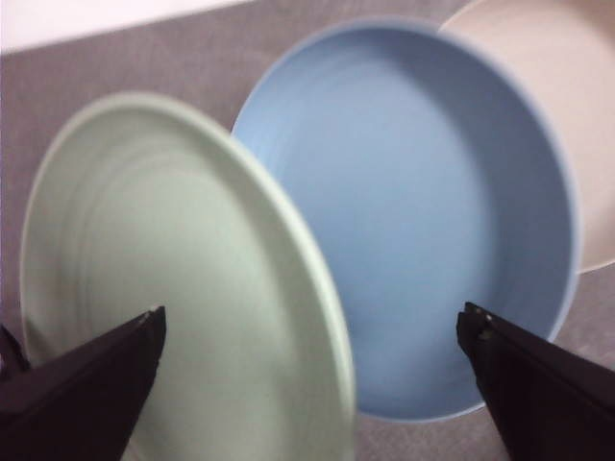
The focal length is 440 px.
Input: how far sideways is the green plate @ column 183, row 279 from the tool tip
Round it.
Output: Left 6 centimetres.
Input: Forward gap along the gripper's axis between gripper tips and the green plate @ column 183, row 279? Round it.
Output: 6 centimetres.
